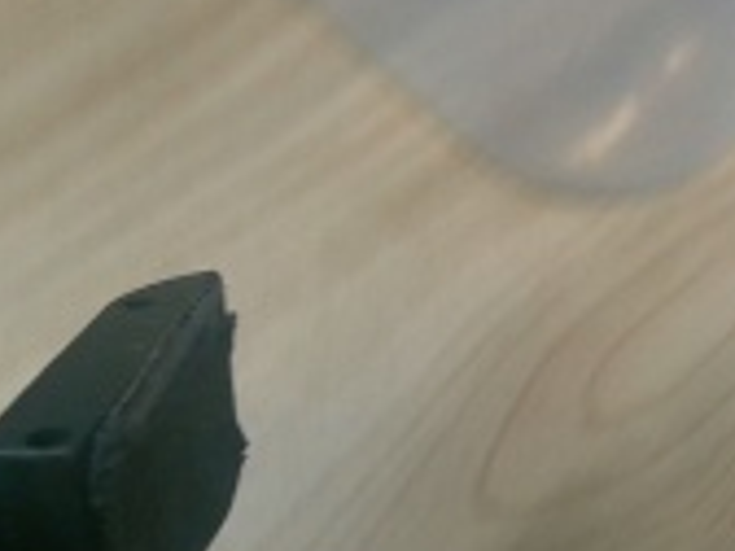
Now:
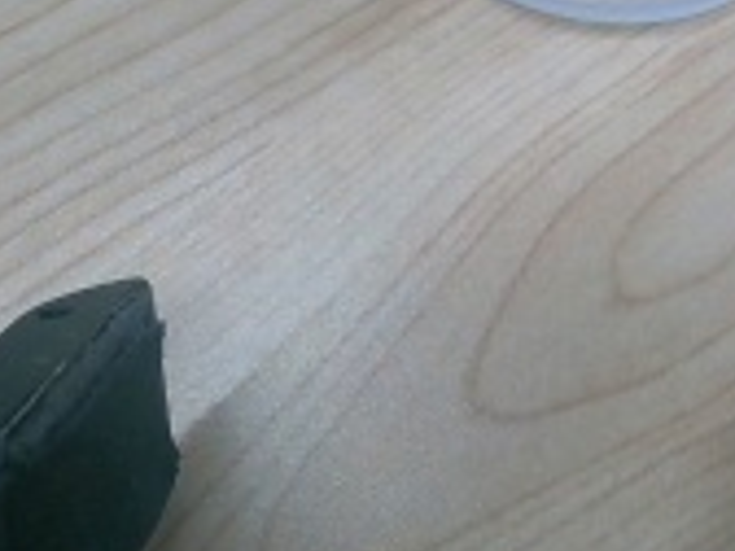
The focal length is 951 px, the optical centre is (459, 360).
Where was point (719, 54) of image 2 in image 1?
[678, 218]
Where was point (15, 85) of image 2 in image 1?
[147, 259]
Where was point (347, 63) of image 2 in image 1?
[391, 234]
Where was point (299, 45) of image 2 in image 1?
[355, 221]
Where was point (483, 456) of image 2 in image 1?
[488, 543]
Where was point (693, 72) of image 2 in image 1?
[657, 233]
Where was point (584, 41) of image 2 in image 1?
[572, 210]
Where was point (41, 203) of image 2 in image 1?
hidden
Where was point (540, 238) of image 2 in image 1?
[534, 373]
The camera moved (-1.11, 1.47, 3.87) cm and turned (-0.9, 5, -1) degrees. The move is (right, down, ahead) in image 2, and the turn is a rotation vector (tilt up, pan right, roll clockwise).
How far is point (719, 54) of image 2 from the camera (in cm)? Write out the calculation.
In image 1: (678, 218)
Lens distortion: small
With the camera's turn undone = (678, 218) rotated by (0.9, -5, 1) degrees = (595, 208)
Disparity in y = 208 - 54 = 154 px
Pixels from centre = 208 - 360 = -152 px
Depth = (focal length · move down - pixels from centre · move ahead) / disparity = (951 · 1.47 - (-152) · 3.87) / 154 = (1397.97 - (-588.24)) / 154 = 1986.21 / 154 = 12.9 cm
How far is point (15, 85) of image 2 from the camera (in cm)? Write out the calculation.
In image 1: (147, 259)
Lens distortion: small
With the camera's turn undone = (147, 259) rotated by (0.9, -5, 1) degrees = (53, 234)
Disparity in y = 234 - 85 = 149 px
Pixels from centre = 234 - 360 = -126 px
Depth = (focal length · move down - pixels from centre · move ahead) / disparity = (951 · 1.47 - (-126) · 3.87) / 149 = (1397.97 - (-487.62)) / 149 = 1885.59 / 149 = 12.7 cm
